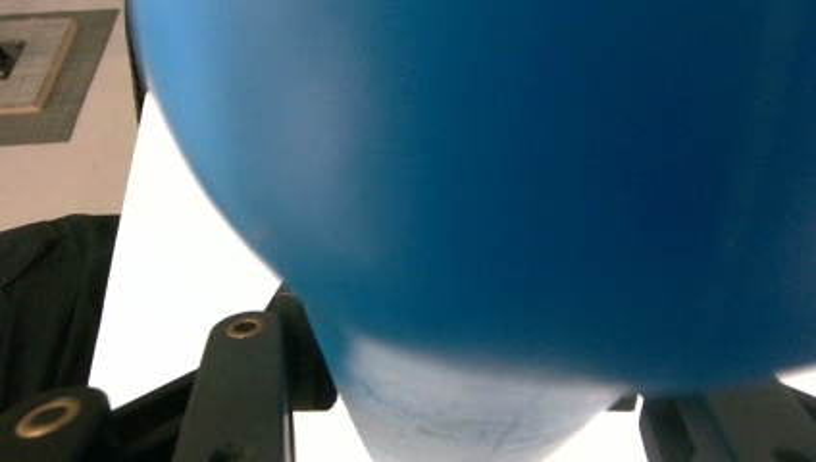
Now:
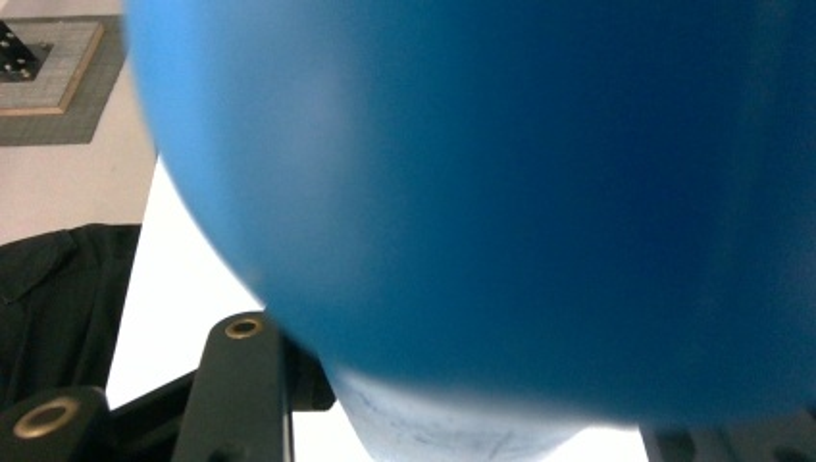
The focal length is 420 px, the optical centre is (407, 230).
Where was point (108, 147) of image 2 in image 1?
[88, 145]
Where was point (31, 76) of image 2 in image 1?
[5, 74]
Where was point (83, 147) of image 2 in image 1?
[62, 145]
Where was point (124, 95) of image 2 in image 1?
[101, 92]
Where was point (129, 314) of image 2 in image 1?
[112, 294]
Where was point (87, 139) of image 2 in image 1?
[66, 137]
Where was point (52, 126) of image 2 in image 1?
[29, 124]
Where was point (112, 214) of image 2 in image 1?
[93, 210]
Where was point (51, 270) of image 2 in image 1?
[33, 260]
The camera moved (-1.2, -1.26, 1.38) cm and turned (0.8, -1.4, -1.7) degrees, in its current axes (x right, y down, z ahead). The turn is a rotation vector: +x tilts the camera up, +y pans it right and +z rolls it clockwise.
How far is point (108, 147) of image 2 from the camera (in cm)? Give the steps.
Match in image 1: (88, 145)
Lens distortion: small
Without the rotation = (88, 145) rotated by (-0.8, 1.4, 1.7) degrees = (107, 143)
Disparity in y = 143 - 147 = -4 px, too small to triangulate
Estimated depth ≈ 108.1 cm
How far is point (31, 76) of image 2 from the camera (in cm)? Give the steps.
Match in image 1: (5, 74)
Lens distortion: small
Without the rotation = (5, 74) rotated by (-0.8, 1.4, 1.7) degrees = (31, 73)
Disparity in y = 73 - 76 = -3 px, too small to triangulate
Estimated depth ≈ 118.9 cm
